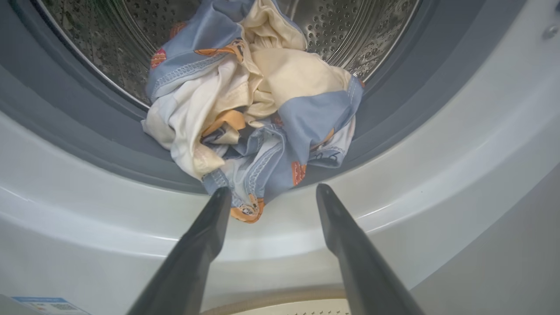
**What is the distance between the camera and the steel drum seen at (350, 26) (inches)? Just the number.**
17.0

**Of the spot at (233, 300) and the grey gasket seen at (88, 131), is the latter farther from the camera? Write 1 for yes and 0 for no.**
0

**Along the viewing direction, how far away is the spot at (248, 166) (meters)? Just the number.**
0.176

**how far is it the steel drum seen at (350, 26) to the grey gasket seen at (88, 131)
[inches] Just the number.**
18.4

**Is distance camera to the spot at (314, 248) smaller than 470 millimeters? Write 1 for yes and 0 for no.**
1

